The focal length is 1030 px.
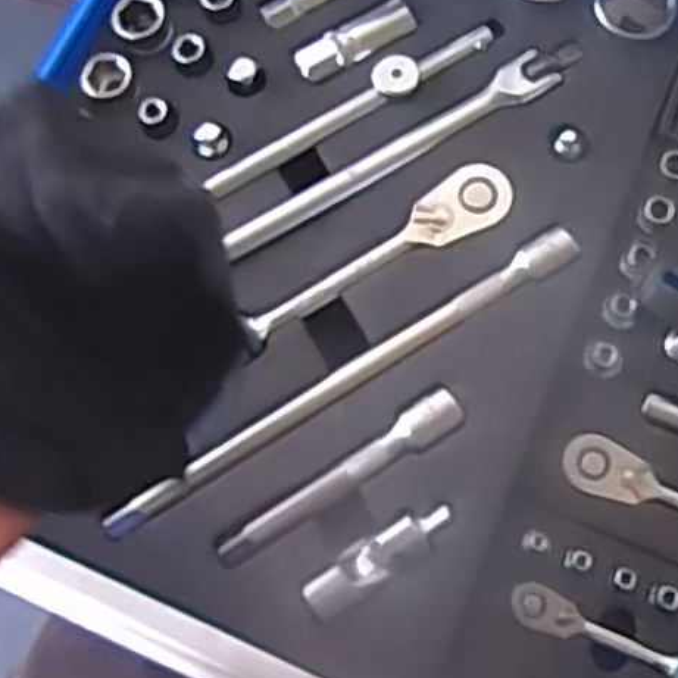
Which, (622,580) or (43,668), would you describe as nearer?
(622,580)

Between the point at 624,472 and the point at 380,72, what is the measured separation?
22.7cm

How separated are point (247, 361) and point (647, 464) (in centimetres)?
18.9

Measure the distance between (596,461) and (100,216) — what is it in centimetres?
24.8

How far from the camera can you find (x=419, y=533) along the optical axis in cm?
46.8

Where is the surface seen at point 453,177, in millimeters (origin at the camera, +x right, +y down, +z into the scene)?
(57, -80, 502)

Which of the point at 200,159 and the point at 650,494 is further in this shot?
the point at 200,159

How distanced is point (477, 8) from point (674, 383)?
0.216m

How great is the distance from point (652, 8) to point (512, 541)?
0.894ft

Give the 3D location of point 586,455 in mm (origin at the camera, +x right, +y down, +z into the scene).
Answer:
(111, 51, 466)

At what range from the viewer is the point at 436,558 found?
46.6 centimetres

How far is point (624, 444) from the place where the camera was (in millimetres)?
468

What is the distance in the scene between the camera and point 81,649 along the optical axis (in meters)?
0.516

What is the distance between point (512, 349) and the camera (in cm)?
48.3

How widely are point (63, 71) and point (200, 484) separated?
217 mm

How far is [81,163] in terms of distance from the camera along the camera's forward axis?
0.343 m

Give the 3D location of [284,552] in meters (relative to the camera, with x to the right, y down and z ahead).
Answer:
(-0.023, 0.092, 0.475)

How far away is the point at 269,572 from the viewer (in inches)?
18.63

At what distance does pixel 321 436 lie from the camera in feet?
1.587

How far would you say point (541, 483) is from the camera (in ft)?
1.529
